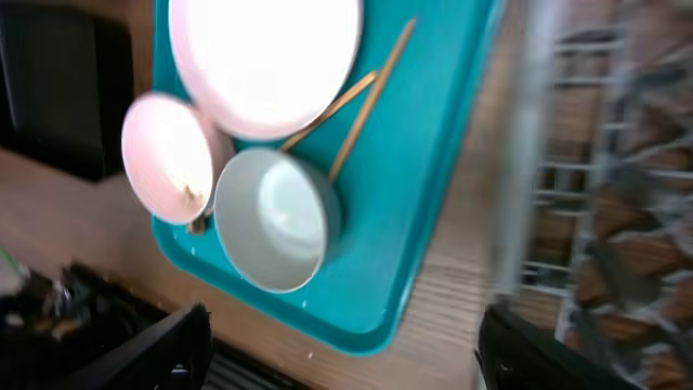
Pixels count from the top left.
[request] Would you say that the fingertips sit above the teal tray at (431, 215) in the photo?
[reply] no
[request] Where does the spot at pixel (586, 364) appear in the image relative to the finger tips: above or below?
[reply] below
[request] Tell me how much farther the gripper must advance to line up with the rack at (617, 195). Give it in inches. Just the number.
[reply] 5.4
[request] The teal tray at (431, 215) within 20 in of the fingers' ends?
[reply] yes
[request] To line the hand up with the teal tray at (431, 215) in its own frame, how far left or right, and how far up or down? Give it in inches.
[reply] 2.6 to the right, 2.2 down
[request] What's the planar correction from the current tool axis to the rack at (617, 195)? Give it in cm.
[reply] 17.9 to the right, 2.5 down
